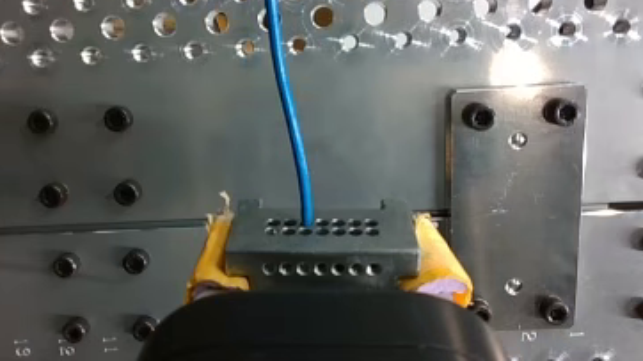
Which of the two, the grey connector or the bolted metal plate, is further from the camera? -> The bolted metal plate
Any idea how wide the bolted metal plate is? -> Roughly 0.052 m
From the grey connector at (320, 233), how far is the bolted metal plate at (514, 201)? -> Roughly 0.122 m
Estimate the actual length of the bolted metal plate. -> Roughly 0.100 m
